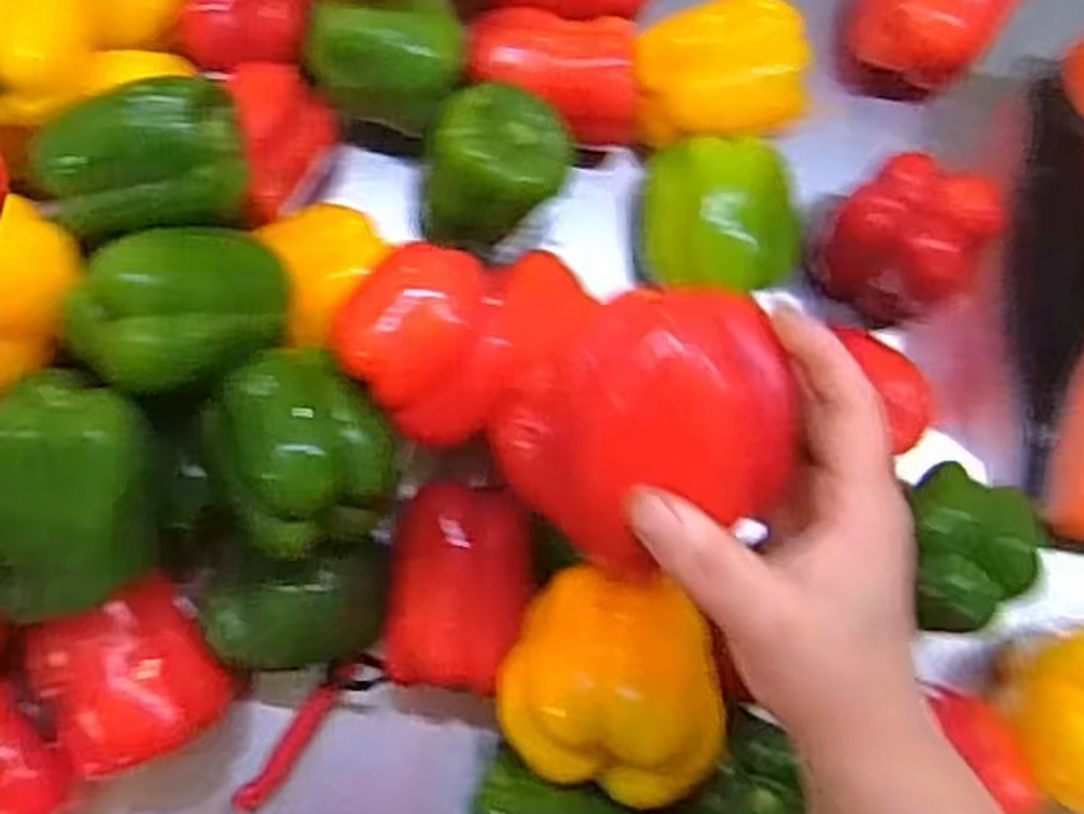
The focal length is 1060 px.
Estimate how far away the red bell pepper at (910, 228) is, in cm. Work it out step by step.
Edges: (964, 170), (870, 321)
Actual span ≈ 9.4 cm
Span in pixels = √((964 - 870)² + (321 - 170)²) = 178 px
Depth = focal length · actual span / span in pixels = 1060 · 9.4 / 178 = 56.0 cm
